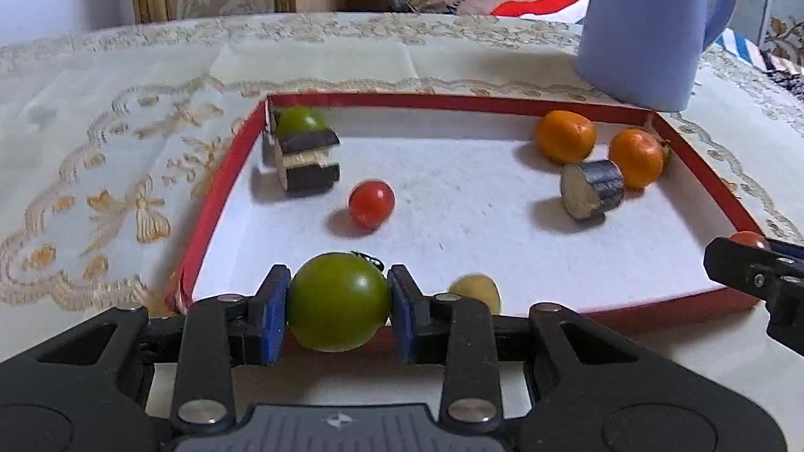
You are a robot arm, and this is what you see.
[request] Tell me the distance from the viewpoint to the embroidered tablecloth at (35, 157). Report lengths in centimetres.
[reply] 32.6 cm
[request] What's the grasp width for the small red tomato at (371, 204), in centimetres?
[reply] 2.9 cm
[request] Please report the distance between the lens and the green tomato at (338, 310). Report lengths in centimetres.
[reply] 13.0 cm
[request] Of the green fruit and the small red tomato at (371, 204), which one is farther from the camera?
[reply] the green fruit
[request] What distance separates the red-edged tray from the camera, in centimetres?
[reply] 23.1 cm
